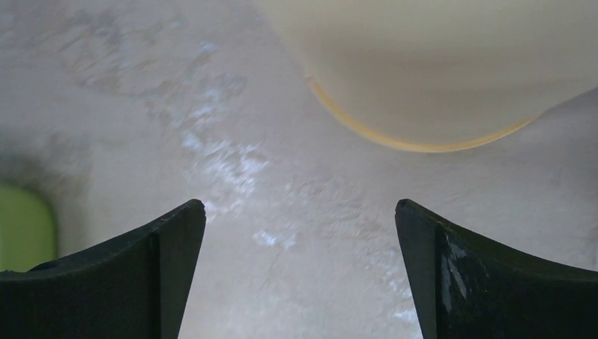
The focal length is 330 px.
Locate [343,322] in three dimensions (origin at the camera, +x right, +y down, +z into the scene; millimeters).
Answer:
(43, 147, 309)

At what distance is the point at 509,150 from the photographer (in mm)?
268

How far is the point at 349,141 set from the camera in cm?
30.6

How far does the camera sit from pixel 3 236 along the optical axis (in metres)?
0.33

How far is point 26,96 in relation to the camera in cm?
42.2

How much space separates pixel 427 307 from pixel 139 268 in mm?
94

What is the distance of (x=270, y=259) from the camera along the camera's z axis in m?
0.33

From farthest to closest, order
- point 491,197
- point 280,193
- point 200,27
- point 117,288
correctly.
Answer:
point 200,27 > point 280,193 > point 491,197 > point 117,288

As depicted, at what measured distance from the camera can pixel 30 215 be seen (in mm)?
373

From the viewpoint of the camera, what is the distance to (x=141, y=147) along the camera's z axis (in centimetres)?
37.2

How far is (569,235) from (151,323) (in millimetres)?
307

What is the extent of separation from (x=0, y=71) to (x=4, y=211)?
0.22m

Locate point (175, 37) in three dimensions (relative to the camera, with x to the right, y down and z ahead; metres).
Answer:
(-0.136, -0.145, 0.359)

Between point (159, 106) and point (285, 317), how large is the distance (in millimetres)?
265

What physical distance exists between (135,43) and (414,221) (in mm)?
378

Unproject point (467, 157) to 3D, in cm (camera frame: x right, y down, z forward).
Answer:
(14.6, -1.1, 27.8)

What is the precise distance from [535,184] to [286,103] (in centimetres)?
22.9

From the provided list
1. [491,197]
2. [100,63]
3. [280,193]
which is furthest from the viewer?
[100,63]

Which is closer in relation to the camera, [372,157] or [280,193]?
[372,157]

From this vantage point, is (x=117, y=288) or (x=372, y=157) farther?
(x=372, y=157)

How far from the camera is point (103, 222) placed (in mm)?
388

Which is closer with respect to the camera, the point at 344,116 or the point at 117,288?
the point at 117,288

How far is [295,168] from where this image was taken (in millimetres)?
321
